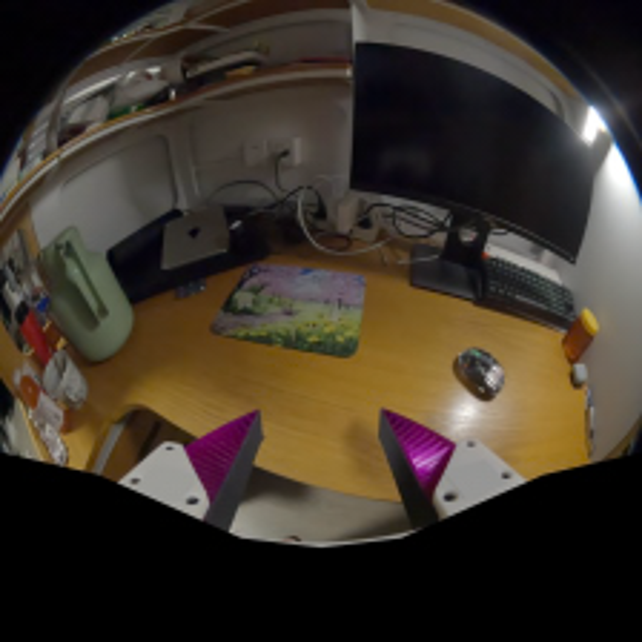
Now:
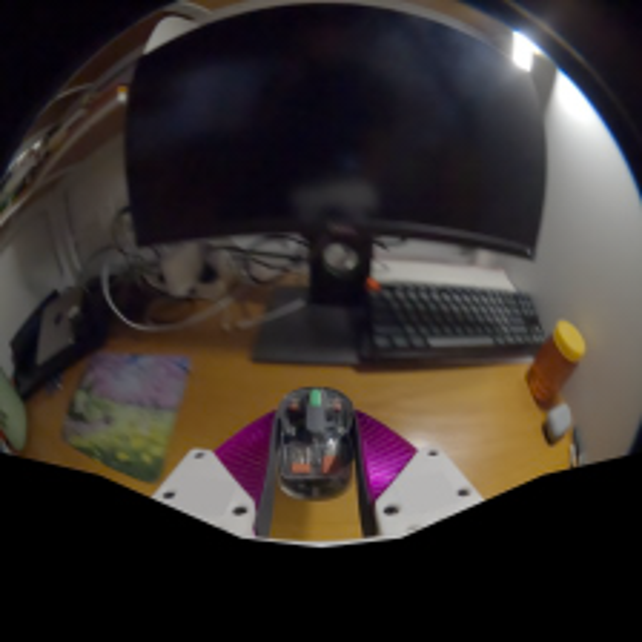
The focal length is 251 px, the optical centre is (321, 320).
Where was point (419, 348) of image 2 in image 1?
[509, 298]
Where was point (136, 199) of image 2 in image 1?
[360, 157]
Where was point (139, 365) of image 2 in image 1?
[315, 276]
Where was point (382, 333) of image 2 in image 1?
[492, 284]
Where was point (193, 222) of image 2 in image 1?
[405, 188]
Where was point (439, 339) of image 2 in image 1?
[520, 296]
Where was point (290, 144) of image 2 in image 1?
[472, 167]
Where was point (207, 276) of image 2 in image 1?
[366, 224]
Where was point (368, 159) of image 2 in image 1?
[505, 188]
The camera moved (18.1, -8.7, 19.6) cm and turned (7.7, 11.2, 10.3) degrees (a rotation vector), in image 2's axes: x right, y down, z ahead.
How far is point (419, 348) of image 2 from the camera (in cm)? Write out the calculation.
Match in image 1: (509, 298)
Lens distortion: too large to triangulate
Depth ≈ 31.5 cm
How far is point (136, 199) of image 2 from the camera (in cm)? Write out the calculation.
Match in image 1: (360, 157)
Lens distortion: too large to triangulate
Depth ≈ 22.4 cm
